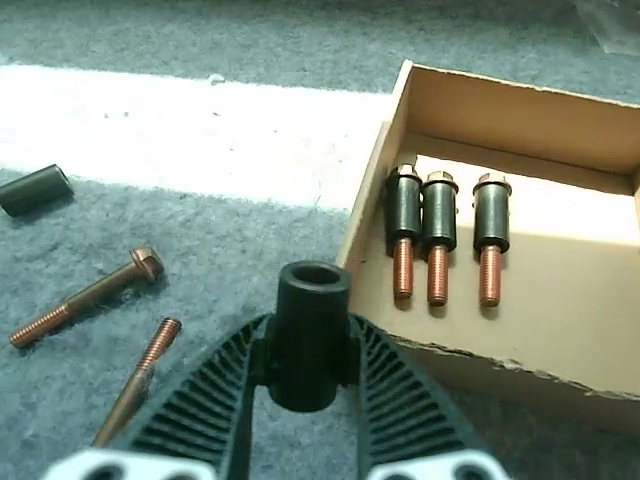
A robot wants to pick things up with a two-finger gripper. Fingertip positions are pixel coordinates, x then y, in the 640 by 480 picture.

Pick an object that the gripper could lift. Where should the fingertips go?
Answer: [[81, 277], [100, 324]]

